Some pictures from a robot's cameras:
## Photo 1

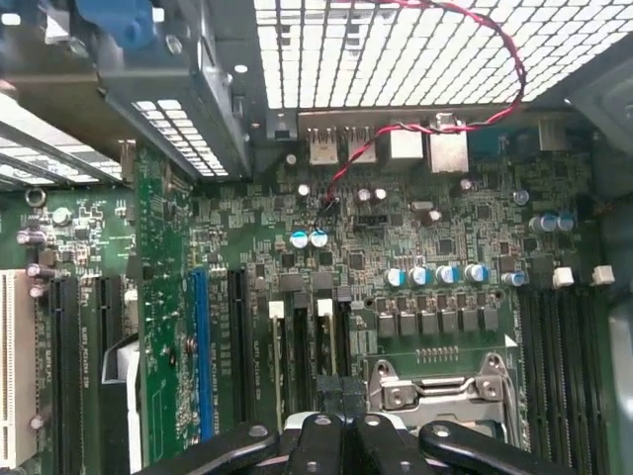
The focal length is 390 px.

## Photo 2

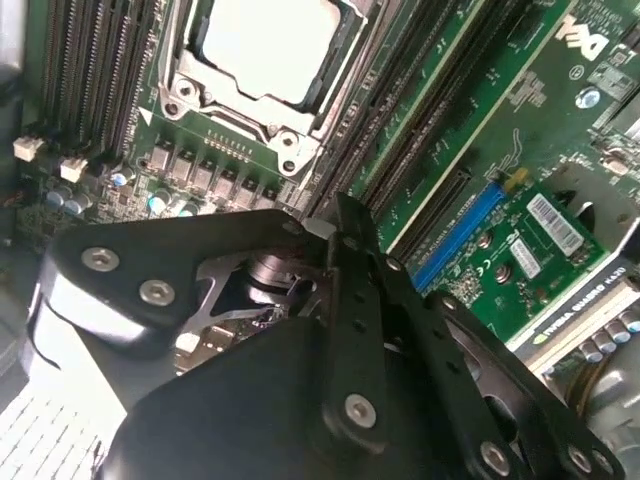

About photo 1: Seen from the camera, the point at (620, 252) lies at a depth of 7.6 inches.
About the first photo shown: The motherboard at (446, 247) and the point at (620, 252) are 3.4 inches apart.
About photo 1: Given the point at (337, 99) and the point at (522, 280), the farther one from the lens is the point at (522, 280).
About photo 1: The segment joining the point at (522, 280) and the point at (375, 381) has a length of 3.4 inches.
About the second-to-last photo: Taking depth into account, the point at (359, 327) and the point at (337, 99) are 4.2 inches apart.
